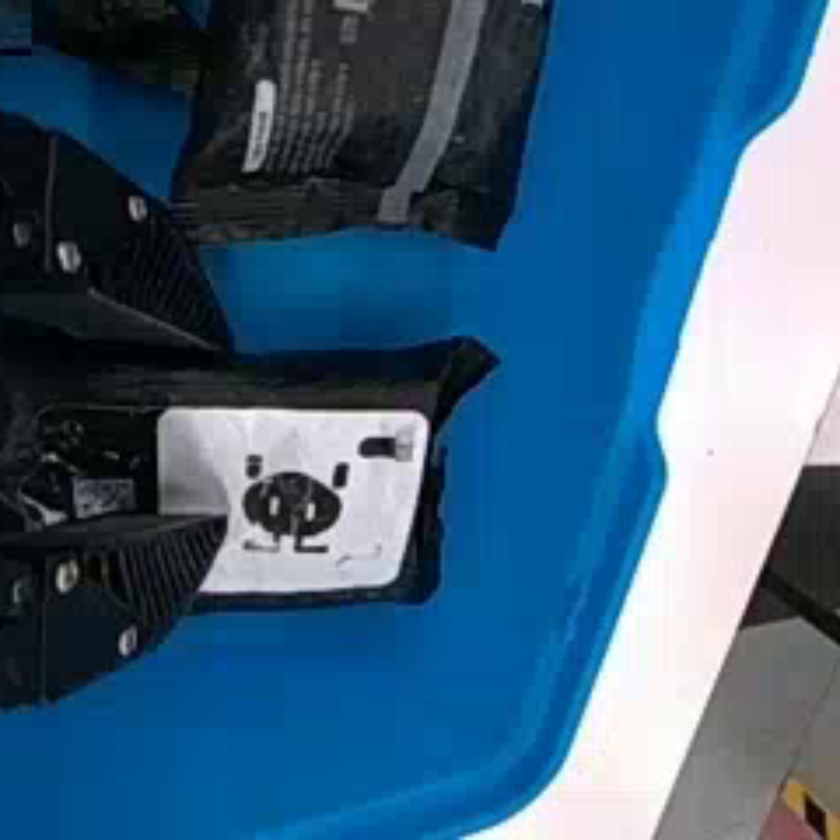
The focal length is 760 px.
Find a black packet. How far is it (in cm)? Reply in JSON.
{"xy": [365, 96], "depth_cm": 15.6}
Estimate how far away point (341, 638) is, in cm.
24.4
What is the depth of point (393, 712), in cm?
22.7
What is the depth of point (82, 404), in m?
0.17
